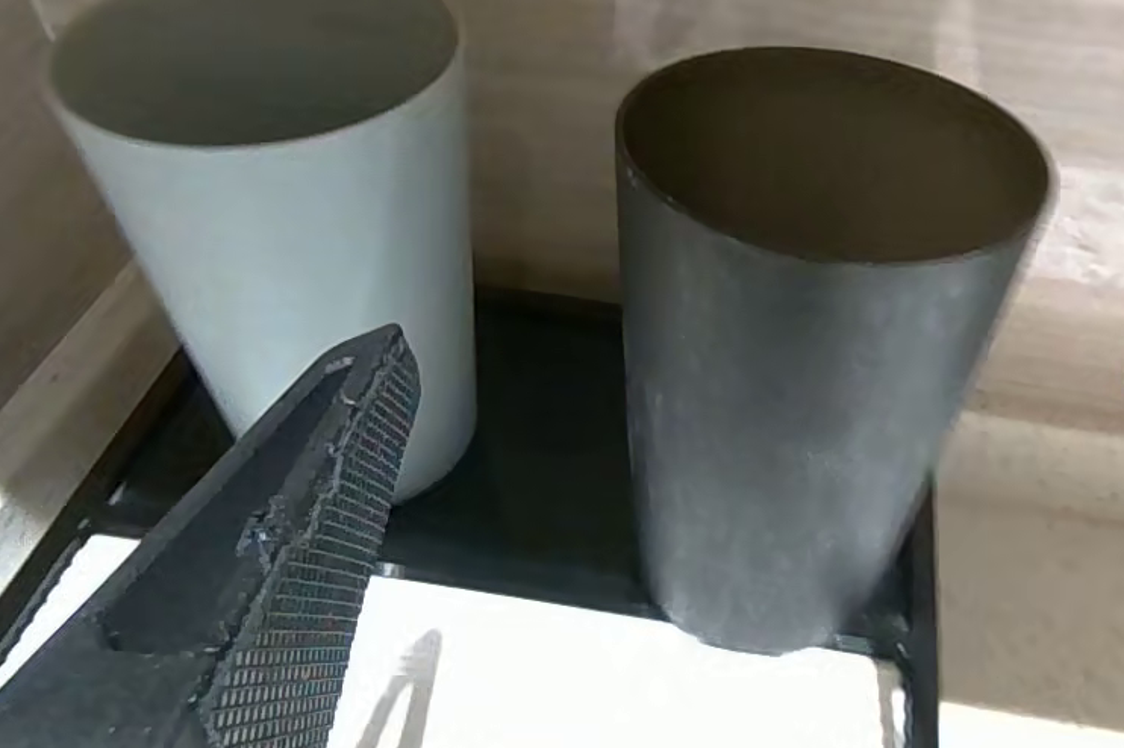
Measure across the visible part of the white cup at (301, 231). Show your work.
Physical size ≈ 6.6 cm
Endpoints: (124, 237), (469, 227)
Apparent size = √((469 - 124)² + (237 - 227)²) = 345 px
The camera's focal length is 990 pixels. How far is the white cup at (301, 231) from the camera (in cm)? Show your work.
Distance = focal length · physical size / apparent size = 990 · 6.6 / 345 = 18.9 cm
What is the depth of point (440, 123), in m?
0.186
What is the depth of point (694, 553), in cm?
21.0
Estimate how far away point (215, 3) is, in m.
0.202
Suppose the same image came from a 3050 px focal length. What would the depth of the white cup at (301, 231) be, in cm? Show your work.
Distance = focal length · physical size / apparent size = 3050 · 6.6 / 345 = 58.3 cm
